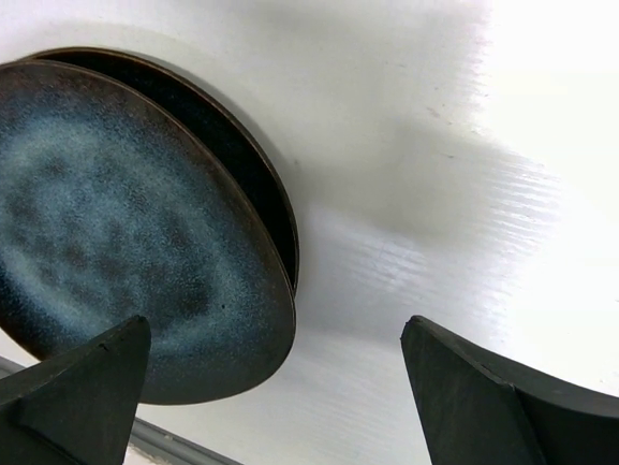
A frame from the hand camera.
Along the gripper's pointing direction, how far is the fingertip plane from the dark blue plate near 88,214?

approx. 7.0 cm

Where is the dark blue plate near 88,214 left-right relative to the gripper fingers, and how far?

9.0 cm to the left

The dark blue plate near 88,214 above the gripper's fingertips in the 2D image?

yes

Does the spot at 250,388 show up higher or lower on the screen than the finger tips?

lower

